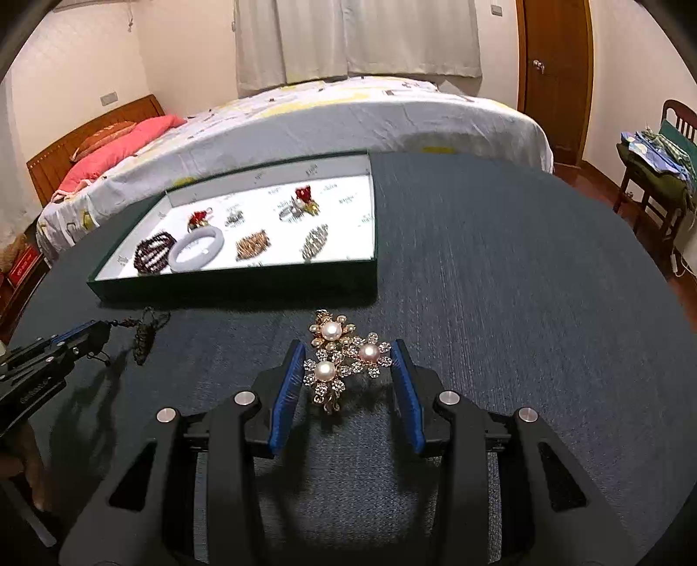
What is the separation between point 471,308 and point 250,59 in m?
2.048

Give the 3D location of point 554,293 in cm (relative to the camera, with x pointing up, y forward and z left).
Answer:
(-1.0, 16.8, -16.5)

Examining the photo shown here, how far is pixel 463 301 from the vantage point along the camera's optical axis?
0.580ft

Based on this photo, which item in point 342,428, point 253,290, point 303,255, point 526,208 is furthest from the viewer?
point 526,208

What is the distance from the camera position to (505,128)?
0.412m

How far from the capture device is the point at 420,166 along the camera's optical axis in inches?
14.77

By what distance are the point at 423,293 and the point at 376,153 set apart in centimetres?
35.4

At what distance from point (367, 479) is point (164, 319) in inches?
8.06

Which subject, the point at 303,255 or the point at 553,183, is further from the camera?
the point at 553,183

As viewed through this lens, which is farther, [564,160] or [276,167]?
[564,160]

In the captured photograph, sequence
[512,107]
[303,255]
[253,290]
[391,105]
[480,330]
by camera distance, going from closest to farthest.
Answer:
[480,330], [253,290], [303,255], [391,105], [512,107]

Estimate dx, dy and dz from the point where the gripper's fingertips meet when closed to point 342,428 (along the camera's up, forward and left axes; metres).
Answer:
(-0.041, -0.003, 0.004)

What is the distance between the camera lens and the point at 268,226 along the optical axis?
0.271 m

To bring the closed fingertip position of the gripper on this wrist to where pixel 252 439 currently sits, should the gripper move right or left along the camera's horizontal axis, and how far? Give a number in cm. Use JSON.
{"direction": "left", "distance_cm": 2.7}

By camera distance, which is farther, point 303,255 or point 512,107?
point 512,107

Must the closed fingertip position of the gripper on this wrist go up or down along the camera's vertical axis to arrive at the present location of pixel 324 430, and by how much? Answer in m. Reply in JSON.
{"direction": "down", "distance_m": 0.043}

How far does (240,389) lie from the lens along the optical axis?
147mm

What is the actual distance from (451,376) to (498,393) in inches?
1.22

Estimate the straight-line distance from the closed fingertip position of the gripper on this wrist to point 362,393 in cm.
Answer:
2.9

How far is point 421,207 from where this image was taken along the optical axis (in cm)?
27.2

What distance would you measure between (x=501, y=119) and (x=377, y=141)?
266 millimetres

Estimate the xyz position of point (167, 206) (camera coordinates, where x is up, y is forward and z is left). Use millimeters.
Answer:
(121, 355, 294)

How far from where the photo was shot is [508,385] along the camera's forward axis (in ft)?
0.419

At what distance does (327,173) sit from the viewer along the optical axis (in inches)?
12.95

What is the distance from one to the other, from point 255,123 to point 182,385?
517mm

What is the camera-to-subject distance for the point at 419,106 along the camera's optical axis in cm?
41.9

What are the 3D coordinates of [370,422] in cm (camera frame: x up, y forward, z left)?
(-7.5, 12.8, -1.2)
